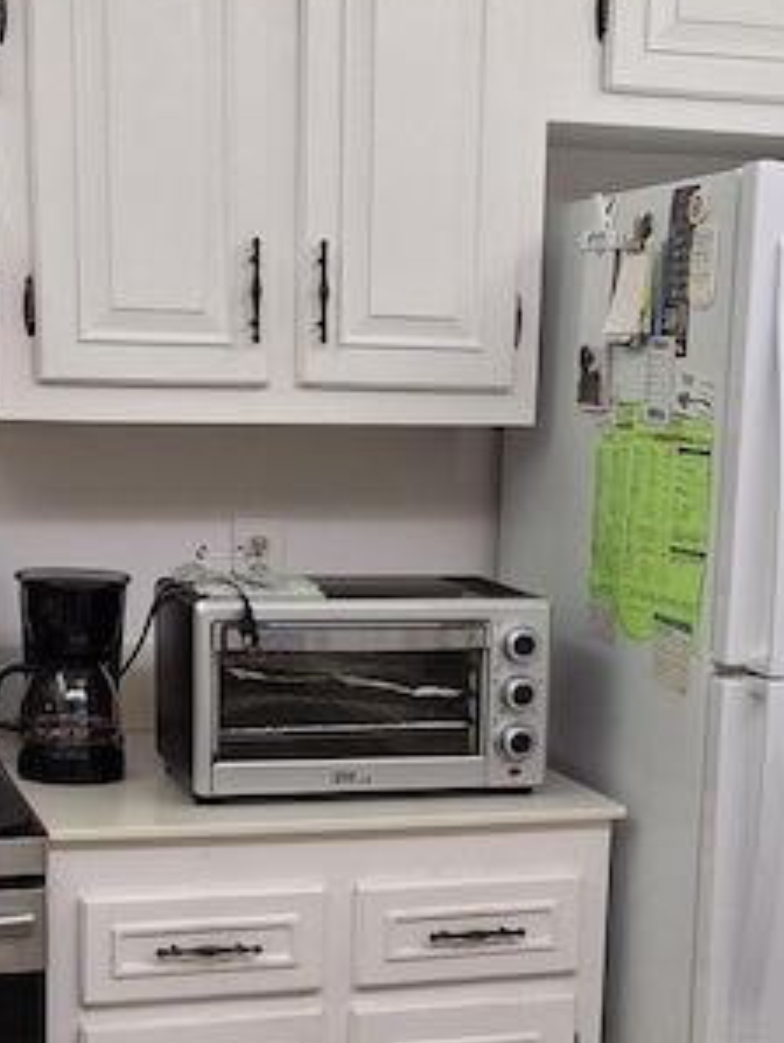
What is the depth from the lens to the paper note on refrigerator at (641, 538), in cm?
261.7
